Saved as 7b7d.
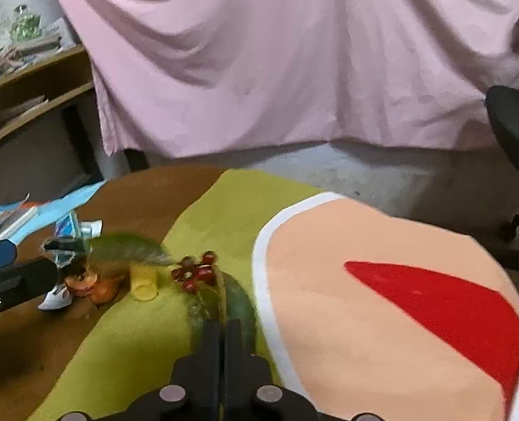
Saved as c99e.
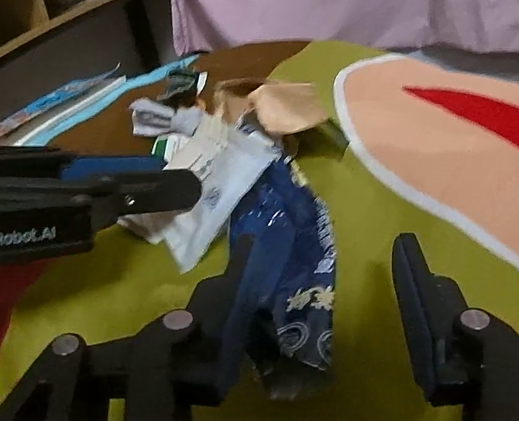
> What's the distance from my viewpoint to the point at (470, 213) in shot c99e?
6.1 inches.
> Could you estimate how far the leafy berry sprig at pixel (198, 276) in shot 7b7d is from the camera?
5.8 inches.
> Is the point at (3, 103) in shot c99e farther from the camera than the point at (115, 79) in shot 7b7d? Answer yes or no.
Yes.
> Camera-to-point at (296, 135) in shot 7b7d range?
37.5 inches.
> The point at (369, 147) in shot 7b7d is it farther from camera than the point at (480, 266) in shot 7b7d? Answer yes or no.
Yes.
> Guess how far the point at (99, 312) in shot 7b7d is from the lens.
6.2 inches.
